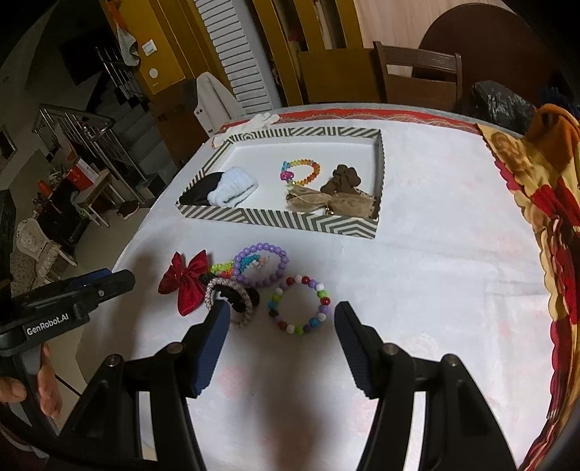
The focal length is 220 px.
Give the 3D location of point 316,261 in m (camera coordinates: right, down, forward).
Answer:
(0.044, 0.017, 0.265)

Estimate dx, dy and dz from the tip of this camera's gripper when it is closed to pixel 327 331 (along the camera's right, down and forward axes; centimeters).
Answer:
(4.8, 5.0, 8.6)

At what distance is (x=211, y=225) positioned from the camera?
351 mm

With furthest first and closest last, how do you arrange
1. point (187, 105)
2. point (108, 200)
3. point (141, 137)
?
1. point (108, 200)
2. point (141, 137)
3. point (187, 105)

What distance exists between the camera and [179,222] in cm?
38.3

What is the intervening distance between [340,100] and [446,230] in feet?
2.890

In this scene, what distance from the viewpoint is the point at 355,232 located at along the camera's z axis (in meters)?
0.262

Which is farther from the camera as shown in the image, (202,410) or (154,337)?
(154,337)

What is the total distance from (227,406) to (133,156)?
104.39 inches

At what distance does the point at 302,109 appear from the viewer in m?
0.541

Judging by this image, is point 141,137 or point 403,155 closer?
point 403,155

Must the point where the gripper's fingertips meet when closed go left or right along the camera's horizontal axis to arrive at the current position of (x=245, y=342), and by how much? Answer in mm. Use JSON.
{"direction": "left", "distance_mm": 39}

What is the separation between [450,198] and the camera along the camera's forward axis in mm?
259

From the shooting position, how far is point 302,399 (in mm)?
181

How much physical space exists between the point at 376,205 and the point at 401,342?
15.9cm

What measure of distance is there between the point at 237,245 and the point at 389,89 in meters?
0.869

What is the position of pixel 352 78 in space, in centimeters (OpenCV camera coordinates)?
(31.1, -73.2, 71.7)

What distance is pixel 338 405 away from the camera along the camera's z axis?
169 mm

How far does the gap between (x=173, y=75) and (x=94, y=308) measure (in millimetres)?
1260

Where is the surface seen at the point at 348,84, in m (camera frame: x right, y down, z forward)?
(0.300, -0.718, 0.745)

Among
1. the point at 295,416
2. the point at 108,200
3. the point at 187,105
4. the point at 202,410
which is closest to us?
the point at 295,416

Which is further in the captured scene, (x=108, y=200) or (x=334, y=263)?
(x=108, y=200)

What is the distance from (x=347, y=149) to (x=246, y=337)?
356mm

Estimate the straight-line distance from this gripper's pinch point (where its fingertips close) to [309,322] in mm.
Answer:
109

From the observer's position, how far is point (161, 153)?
2.182 m

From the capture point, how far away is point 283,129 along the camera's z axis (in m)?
0.409

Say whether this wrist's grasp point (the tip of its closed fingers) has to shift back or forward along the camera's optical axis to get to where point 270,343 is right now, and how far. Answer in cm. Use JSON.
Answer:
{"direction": "forward", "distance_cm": 9.4}
